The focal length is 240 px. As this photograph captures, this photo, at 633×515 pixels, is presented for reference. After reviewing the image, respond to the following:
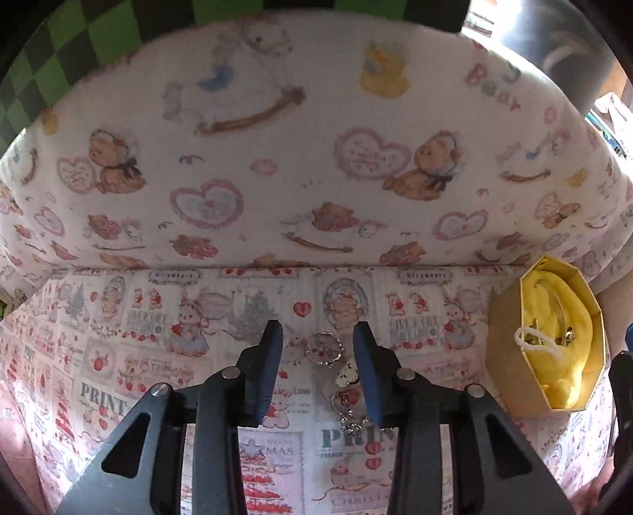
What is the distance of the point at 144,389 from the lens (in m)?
0.11

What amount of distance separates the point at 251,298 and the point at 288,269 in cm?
3.0

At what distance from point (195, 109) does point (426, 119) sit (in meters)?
0.08

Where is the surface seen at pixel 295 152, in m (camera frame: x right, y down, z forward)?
(-0.007, -0.040, 0.081)

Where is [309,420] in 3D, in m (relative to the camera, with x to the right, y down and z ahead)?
(-0.003, 0.084, 0.113)

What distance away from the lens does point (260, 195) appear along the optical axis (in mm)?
100

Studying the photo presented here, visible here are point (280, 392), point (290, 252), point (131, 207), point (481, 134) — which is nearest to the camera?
point (481, 134)

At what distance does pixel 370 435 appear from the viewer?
0.11 m

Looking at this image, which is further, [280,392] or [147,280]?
[147,280]

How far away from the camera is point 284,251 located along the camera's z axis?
0.14 metres

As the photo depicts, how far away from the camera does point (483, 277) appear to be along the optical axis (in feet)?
0.52

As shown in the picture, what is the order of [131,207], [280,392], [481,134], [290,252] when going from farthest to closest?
[290,252], [280,392], [131,207], [481,134]

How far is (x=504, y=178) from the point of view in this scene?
3.35 inches

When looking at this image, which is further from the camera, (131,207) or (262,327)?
(262,327)

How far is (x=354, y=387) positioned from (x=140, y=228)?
0.15m

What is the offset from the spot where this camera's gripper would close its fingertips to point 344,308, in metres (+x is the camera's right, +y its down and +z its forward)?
(0.018, -0.008, 0.015)

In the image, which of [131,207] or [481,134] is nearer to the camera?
[481,134]

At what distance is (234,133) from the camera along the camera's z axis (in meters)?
0.07

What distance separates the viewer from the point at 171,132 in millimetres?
66

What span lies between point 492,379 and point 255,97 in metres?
0.20

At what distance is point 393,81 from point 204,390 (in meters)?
0.11

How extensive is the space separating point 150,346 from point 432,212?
0.18 metres

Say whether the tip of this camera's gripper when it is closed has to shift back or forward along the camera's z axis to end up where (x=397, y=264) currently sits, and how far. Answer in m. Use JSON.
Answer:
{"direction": "forward", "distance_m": 0.026}

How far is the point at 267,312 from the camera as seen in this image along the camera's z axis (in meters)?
0.14

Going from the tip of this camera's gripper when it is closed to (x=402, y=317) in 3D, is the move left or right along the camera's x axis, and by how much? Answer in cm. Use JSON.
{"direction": "right", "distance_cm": 5.5}

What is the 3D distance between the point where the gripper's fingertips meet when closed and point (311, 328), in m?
0.009

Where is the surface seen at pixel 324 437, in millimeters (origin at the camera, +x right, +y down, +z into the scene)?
(5, 94, 108)
